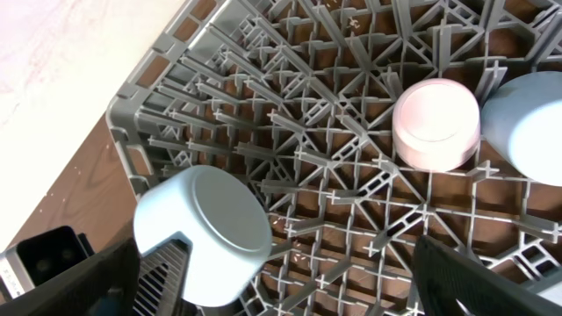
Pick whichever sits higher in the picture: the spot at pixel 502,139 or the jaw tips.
the spot at pixel 502,139

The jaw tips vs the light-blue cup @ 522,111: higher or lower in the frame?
lower

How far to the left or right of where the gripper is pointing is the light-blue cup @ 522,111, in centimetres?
16.2 cm to the right

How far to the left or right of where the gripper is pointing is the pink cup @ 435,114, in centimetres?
11.4 cm to the right

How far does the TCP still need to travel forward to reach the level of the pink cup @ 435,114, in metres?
0.129 m

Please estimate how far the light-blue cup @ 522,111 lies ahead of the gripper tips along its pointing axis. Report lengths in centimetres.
11.4 cm

